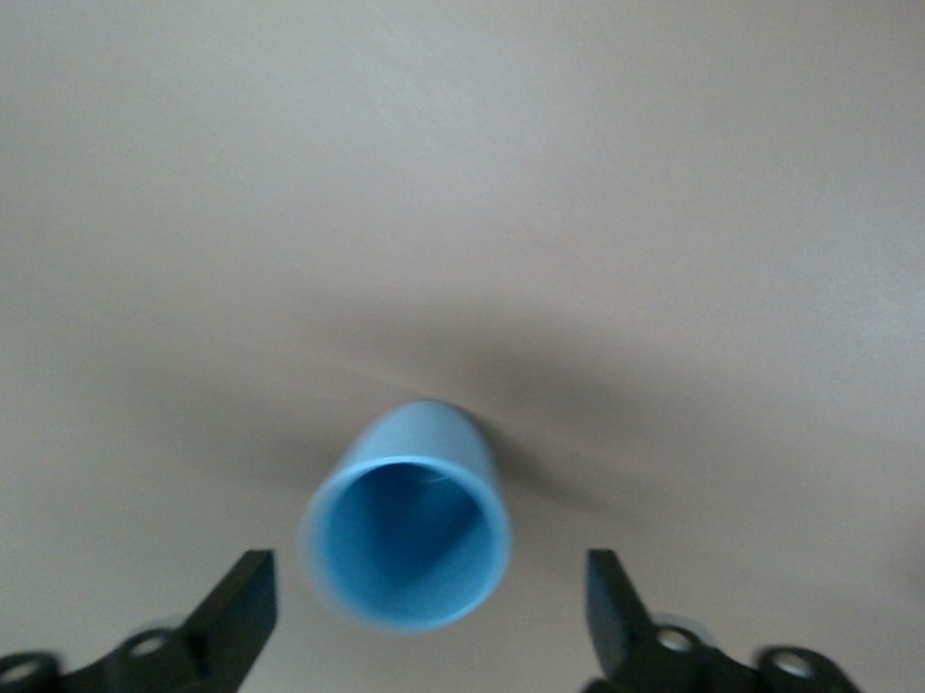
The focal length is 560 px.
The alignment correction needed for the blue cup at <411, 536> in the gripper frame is 1.8 centimetres to the left and 4.1 centimetres down.
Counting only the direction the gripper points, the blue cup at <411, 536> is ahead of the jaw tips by 11.5 centimetres.
